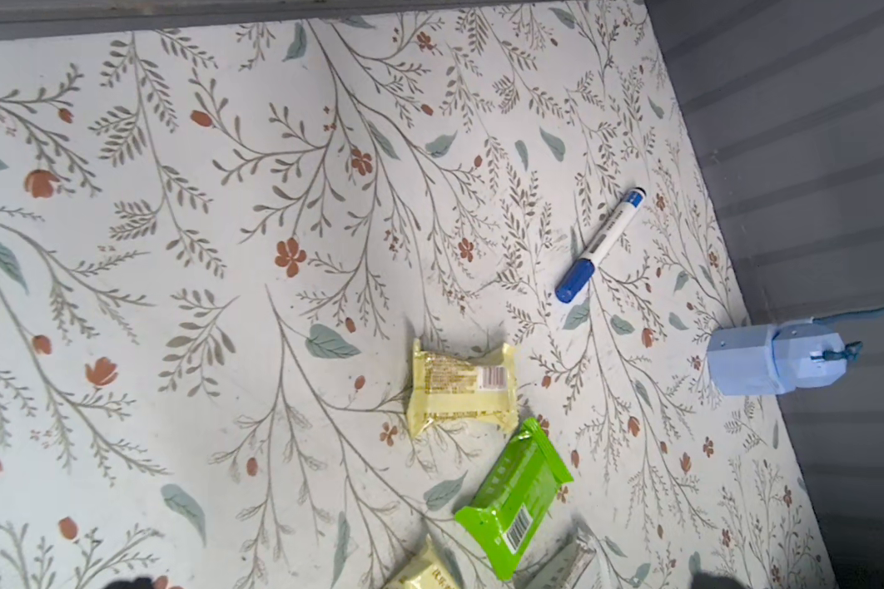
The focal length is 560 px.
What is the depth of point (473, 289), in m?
0.38
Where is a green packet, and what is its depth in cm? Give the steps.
Pixel: (506, 509)
Edge pixels: (482, 548), (554, 448)
Size in pixels = sqrt((554 - 482)^2 + (548 - 448)^2) = 123 px
Actual size ≈ 8.1 cm
Distance from the camera = focal length * actual size / size in pixels = 560 * 8.1 / 123 = 36.9 cm
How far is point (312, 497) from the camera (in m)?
0.29
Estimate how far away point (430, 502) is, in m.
0.34
